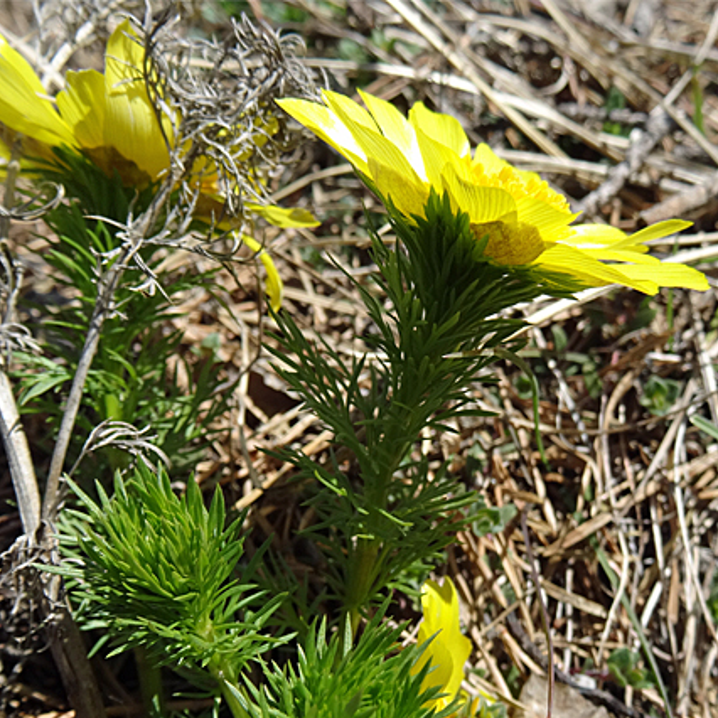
Input: What distance is the yellow petal seen at (133, 107) from the camera at in centimetres? Roughly is fine.
Output: approx. 16 centimetres
Input: Where along the depth axis is the yellow flower near top seen at (486, 192), counting from the camera in centimetres? Roughly is fine.
Output: approx. 13 centimetres
Input: How far off is the spot at (614, 508) from whoever took this picture in centimetres? Roughly is fine.
Output: approx. 21 centimetres
Input: What's the depth to the green stem seen at (369, 546) in centimetres? Roughly is fine.
Output: approx. 16 centimetres
Input: Find the distance between the spot at (498, 474) and the camera. Give it in centimetres. Roughly is fine.
Output: approx. 21 centimetres
Input: How far does the camera sit from the spot at (290, 437) in centimetres? Roughly is fine.
Output: approx. 21 centimetres
Input: What distance is the spot at (434, 265) from the camera at in centimetres? Roughly is fine.
Output: approx. 14 centimetres
Input: what's the real distance the yellow flower near top seen at (486, 192) to the green stem seen at (369, 546)
Give it in centimetres. Roughly is fine.
Output: approx. 6 centimetres
